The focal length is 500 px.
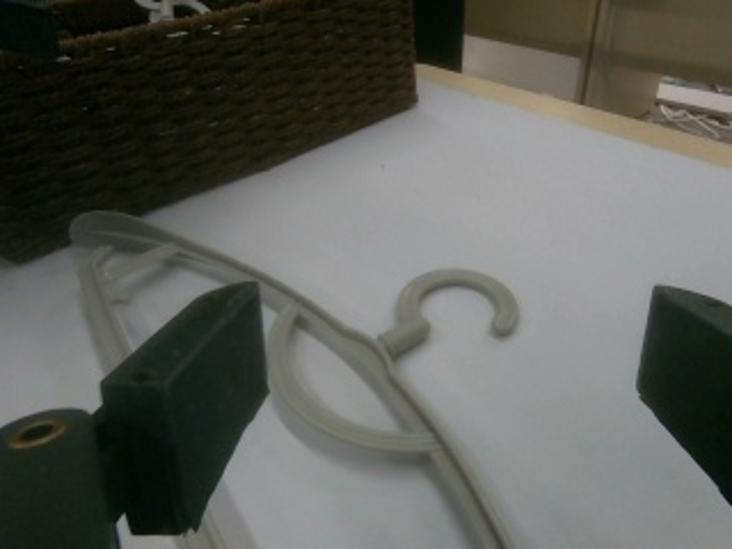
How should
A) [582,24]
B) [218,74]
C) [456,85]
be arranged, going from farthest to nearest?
[582,24]
[456,85]
[218,74]

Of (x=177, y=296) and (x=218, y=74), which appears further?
(x=218, y=74)

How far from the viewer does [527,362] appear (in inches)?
9.38

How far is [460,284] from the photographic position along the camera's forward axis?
0.287 metres

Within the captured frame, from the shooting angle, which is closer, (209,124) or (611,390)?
(611,390)

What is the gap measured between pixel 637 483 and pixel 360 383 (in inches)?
4.92

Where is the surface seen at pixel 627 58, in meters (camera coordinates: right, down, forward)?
(0.873, -0.721, 1.581)

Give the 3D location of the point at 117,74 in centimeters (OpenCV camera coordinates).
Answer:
(-16.1, -13.1, 33.8)

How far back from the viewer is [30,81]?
12.35 inches

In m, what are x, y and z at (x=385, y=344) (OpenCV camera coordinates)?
(0.010, 0.034, 0.244)

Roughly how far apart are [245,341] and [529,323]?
199mm

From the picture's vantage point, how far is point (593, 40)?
1.623 m

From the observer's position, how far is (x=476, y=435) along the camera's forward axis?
210 mm

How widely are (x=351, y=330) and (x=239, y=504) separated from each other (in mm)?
94

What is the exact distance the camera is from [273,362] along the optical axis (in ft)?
0.799

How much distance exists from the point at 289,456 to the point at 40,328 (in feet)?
0.589

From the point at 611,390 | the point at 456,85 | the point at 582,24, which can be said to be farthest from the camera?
the point at 582,24

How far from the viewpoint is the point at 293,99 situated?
1.383 ft

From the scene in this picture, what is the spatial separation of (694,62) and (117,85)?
1.672 m

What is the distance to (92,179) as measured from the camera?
0.355 meters

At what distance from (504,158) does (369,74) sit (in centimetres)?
15.2

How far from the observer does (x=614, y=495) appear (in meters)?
0.183

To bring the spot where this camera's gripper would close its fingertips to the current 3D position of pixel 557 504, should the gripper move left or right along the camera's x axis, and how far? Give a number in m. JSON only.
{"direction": "right", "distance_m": 0.055}

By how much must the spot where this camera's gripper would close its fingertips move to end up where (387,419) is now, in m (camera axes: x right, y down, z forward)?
(-0.008, 0.058, 0.111)

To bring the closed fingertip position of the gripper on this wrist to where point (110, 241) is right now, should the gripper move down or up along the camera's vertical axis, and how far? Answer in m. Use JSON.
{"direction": "up", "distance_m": 0.029}

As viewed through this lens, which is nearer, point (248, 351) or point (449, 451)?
point (248, 351)

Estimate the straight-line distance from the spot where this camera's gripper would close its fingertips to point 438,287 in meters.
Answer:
0.178
